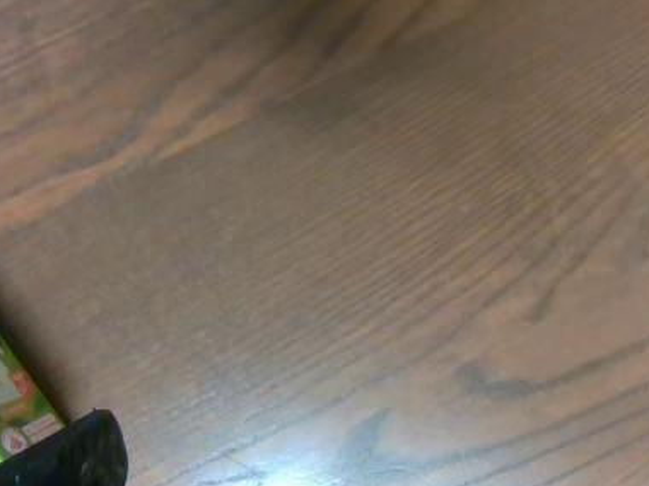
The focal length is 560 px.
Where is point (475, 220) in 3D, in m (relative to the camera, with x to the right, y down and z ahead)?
(0.087, -0.013, 0.310)

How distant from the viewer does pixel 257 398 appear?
308 millimetres

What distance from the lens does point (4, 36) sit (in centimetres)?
32.5

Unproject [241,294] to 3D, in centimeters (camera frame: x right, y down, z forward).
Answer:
(-4.4, 2.8, 31.2)

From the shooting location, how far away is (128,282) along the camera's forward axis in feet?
1.033

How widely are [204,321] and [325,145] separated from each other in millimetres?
118

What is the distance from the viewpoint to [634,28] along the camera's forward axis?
12.39 inches

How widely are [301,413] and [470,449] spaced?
9.7cm

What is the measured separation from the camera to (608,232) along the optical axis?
30.7 centimetres

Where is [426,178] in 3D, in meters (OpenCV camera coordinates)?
(0.059, -0.037, 0.313)

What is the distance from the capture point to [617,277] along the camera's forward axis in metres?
0.306

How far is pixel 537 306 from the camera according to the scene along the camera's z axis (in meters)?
0.306

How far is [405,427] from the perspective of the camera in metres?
0.304

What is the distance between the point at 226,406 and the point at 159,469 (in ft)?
0.157

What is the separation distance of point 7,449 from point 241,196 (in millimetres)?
160

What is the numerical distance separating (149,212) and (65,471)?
24.4 cm

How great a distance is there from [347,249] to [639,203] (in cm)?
17.5

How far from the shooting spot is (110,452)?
97mm
